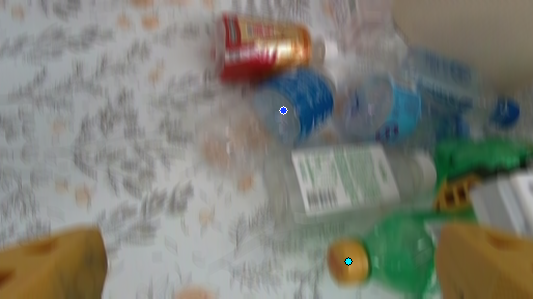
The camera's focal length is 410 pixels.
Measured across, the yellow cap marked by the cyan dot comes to 0.03 m.
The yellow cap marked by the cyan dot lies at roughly 0.29 m from the camera.
